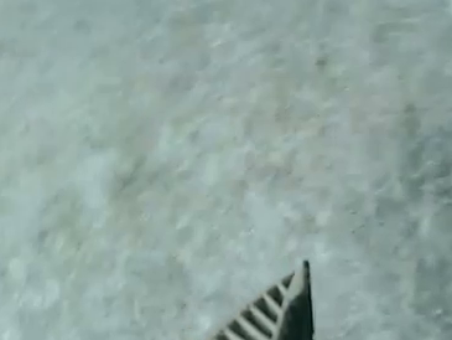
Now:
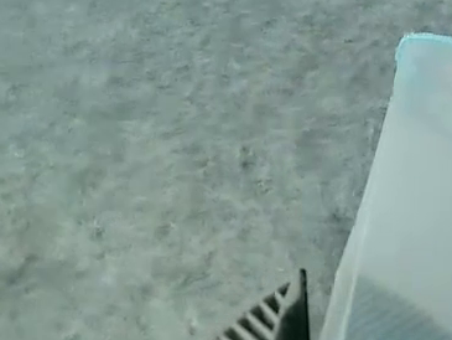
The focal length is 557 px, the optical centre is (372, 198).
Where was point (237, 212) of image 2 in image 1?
[316, 111]
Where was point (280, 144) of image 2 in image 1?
[353, 40]
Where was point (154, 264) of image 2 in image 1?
[246, 161]
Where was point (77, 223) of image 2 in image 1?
[175, 129]
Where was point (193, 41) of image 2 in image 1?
out of view
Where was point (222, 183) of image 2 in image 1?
[301, 81]
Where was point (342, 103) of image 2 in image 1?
out of view
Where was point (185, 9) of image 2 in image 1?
out of view
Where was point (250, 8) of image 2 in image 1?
out of view
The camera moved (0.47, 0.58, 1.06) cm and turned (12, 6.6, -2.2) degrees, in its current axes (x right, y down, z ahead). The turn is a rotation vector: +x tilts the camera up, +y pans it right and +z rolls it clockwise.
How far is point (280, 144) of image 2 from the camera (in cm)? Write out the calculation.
Same point in image 1: (353, 40)
Lens distortion: small
Without the rotation = (353, 40) rotated by (-12, -6.6, 2.2) degrees = (294, 158)
Shift in x = 294 − 280 = 14 px
Pixels from centre = 294 − 372 = -78 px
Depth = (focal length × move right − pixels from centre × move ahead) / shift = (557 × 0.47 − (-78) × 1.06) / 14 = (261.79 − (-82.68)) / 14 = 344.47 / 14 = 24.6 cm
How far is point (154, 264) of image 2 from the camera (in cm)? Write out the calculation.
Same point in image 1: (246, 161)
Lens distortion: small
Without the rotation = (246, 161) rotated by (-12, -6.6, 2.2) degrees = (174, 273)
Shift in x = 174 − 154 = 20 px
Pixels from centre = 174 − 372 = -198 px
Depth = (focal length × move right − pixels from centre × move ahead) / shift = (557 × 0.47 − (-198) × 1.06) / 20 = (261.79 − (-209.88)) / 20 = 471.67 / 20 = 23.6 cm
